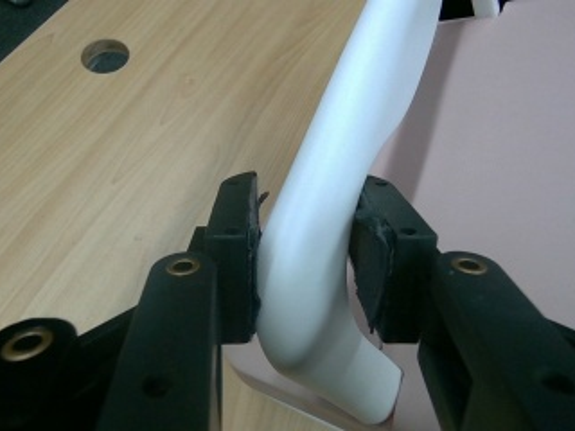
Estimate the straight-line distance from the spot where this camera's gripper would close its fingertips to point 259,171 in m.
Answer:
0.27

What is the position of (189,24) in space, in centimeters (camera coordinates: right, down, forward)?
(-11.2, -21.8, 44.1)

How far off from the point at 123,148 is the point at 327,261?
0.33 metres

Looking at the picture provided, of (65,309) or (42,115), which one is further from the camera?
(42,115)

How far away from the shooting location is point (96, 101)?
0.38 metres

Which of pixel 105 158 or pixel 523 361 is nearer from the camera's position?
pixel 523 361

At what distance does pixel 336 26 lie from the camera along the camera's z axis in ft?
1.52

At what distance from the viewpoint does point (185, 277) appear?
75 millimetres

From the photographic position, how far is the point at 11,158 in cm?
34.9

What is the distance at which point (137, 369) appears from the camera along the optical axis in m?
0.06

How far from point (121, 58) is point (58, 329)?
0.42 metres

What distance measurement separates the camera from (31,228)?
32.3 cm

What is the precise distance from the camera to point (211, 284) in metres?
0.07

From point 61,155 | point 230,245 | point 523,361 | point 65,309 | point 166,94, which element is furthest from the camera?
point 166,94

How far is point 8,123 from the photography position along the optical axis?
14.33 inches

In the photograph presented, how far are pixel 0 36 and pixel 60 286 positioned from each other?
1358 mm

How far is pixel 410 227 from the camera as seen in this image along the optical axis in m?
0.08

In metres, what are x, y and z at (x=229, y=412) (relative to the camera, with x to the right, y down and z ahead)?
(-0.042, 0.142, 0.279)

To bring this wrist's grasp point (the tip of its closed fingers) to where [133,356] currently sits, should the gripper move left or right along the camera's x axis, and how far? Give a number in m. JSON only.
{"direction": "left", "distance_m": 0.025}

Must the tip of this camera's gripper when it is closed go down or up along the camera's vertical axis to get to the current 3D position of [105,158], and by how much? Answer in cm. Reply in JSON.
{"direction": "up", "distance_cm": 4.8}

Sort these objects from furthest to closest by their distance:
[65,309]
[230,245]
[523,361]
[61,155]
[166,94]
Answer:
[166,94]
[61,155]
[65,309]
[230,245]
[523,361]

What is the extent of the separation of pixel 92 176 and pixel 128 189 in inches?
1.41

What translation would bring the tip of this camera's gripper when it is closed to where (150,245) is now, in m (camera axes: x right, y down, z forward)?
(-0.119, 0.030, 0.220)

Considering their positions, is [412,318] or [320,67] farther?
[320,67]

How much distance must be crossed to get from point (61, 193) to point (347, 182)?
32.6cm

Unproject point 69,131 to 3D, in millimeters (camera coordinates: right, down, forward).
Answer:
(-209, -80, 366)

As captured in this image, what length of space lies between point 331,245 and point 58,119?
0.38 meters
